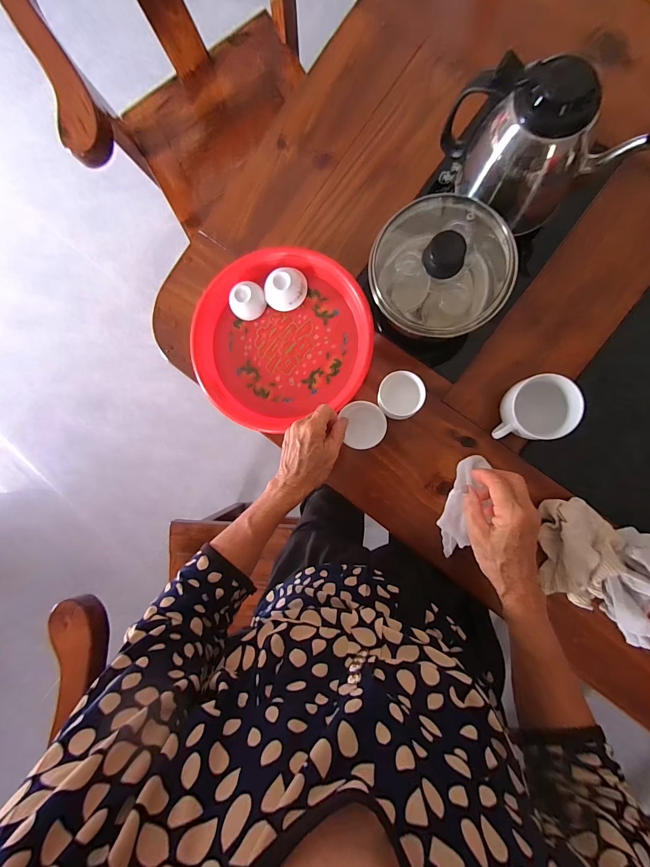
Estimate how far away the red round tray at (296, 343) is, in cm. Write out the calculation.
Edge pixels: (283, 246), (283, 433)
Actual size ≈ 26.7 cm
Apparent size = 433 - 246 = 187 px
Focal length ≈ 340 px
Distance = focal length × actual size / apparent size = 340 × 26.7 / 187 = 48.5 cm
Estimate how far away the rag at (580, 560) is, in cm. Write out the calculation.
Edge pixels: (580, 498), (581, 608)
Actual size ≈ 13.7 cm
Apparent size = √((581 - 580)² + (608 - 498)²) = 110 px
Distance = focal length × actual size / apparent size = 340 × 13.7 / 110 = 42.3 cm
